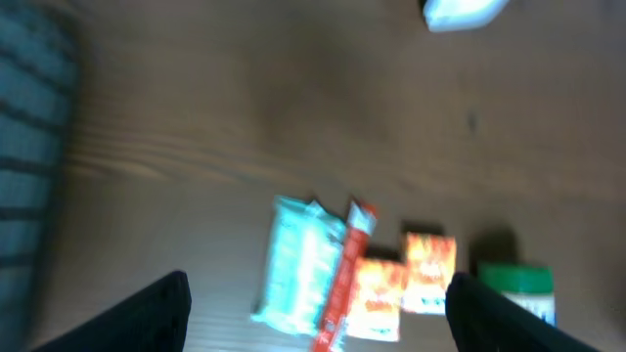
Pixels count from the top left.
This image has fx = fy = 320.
The gripper's remaining advance to be level with the red stick packet near column 362, row 219 is twenty-one centimetres.
Measured left/right from the fingertips, the red stick packet near column 362, row 219 sits five centimetres to the right.
